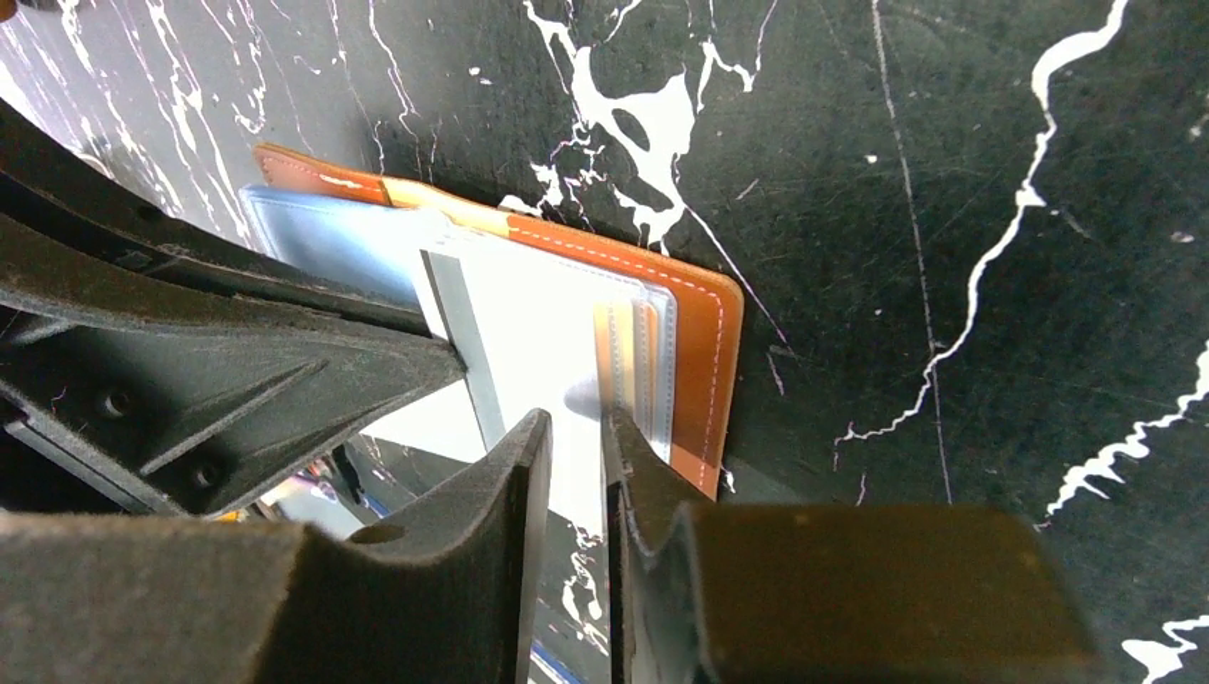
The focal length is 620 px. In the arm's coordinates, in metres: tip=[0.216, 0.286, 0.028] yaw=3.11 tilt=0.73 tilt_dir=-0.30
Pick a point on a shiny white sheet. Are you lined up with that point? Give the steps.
Shiny white sheet: at (535, 321)
Spot straight below the gripper: (594, 403)
Offset right in the image ≈ -0.017 m
Offset up in the image ≈ 0.019 m
Image right, in the arm's axes = (cos(yaw), sin(yaw)) = (cos(3.11), sin(3.11)) = (-1.000, 0.032)
Image up, in the arm's axes = (-sin(yaw), cos(yaw)) = (-0.032, -1.000)
Move = offset right × image right + offset up × image up = -0.017 × (-1.000, 0.032) + 0.019 × (-0.032, -1.000) = (0.016, -0.020) m
Target = tip + move = (0.216, 0.286) + (0.016, -0.020) = (0.232, 0.266) m
Length of the move = √(0.016² + (-0.020)²) = 0.026 m
Lined up (within 0.02 m)? 0.026 ≥ 0.02, so no
